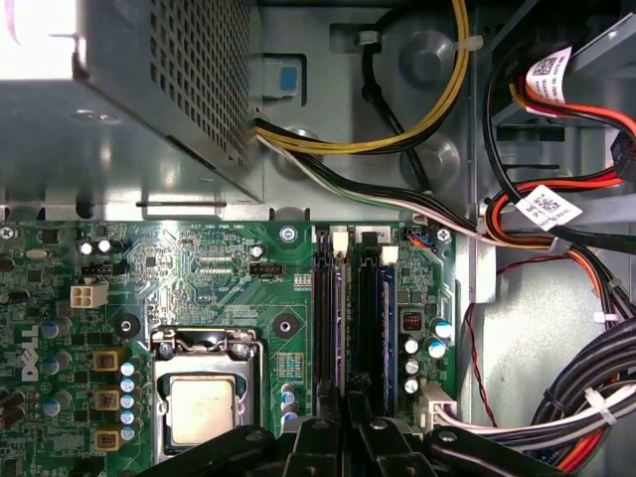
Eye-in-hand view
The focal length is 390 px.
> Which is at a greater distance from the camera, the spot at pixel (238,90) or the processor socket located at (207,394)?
the processor socket located at (207,394)
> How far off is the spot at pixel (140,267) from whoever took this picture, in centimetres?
18.5 cm
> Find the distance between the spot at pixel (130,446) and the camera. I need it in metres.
0.184 m
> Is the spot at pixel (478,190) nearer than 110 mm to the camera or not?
no
